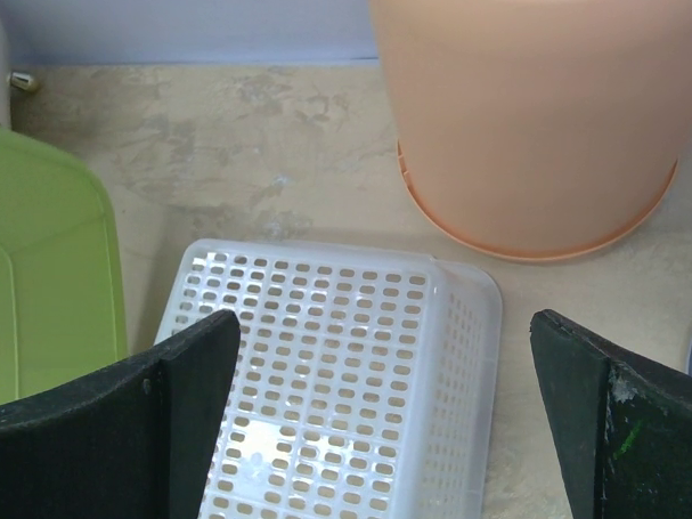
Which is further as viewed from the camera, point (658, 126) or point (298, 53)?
point (298, 53)

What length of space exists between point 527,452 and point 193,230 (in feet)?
1.19

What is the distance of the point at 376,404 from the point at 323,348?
0.05 meters

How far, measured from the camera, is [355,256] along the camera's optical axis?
329 mm

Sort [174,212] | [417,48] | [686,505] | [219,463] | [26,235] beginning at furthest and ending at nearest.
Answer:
1. [174,212]
2. [26,235]
3. [219,463]
4. [417,48]
5. [686,505]

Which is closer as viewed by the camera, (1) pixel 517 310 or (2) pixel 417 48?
(2) pixel 417 48

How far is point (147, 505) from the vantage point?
0.316 feet

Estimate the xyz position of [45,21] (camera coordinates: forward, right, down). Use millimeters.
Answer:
(591, -342, -272)

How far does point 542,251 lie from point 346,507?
236mm

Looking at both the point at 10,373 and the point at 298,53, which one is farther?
the point at 298,53

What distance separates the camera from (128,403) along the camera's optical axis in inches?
3.53

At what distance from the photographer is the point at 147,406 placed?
0.10 metres

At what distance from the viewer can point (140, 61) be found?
61.2cm

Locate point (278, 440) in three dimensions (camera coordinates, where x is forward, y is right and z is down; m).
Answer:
(0.299, -0.040, 0.109)

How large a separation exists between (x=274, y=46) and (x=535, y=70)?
1.308 feet

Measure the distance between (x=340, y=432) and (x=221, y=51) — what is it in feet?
1.51

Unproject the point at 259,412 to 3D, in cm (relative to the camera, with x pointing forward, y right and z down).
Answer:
(30.8, -5.3, 9.4)

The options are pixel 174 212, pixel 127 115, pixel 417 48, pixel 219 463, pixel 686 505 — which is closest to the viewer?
pixel 686 505

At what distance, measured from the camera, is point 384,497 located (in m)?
0.27

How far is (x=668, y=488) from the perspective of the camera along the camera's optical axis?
0.07 metres

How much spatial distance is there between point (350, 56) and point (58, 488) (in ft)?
1.71

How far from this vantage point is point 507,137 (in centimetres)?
26.2

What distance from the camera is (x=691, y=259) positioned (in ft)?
1.19
